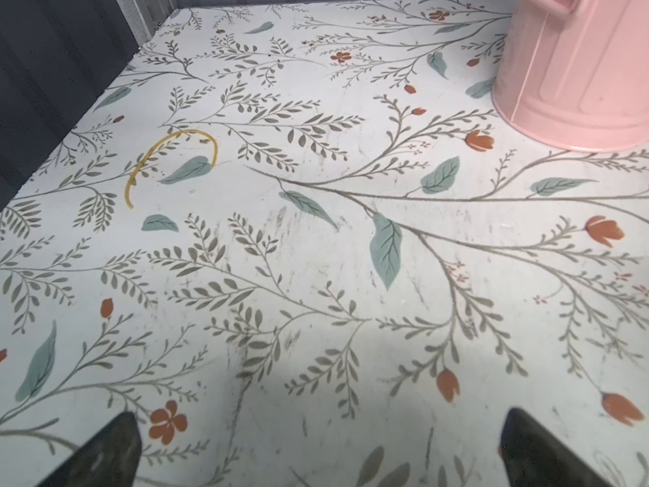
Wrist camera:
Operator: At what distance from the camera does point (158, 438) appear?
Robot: It's about 14.0 centimetres away.
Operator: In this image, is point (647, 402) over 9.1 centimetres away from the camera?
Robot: yes
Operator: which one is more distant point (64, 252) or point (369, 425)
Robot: Probably point (64, 252).
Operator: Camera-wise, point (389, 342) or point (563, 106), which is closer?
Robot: Pretty sure it's point (389, 342).
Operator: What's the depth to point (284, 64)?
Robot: Looks like 27.7 centimetres.
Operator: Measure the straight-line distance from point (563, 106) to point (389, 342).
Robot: roughly 14.2 centimetres
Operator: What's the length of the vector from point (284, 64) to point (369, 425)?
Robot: It's about 24.3 centimetres.
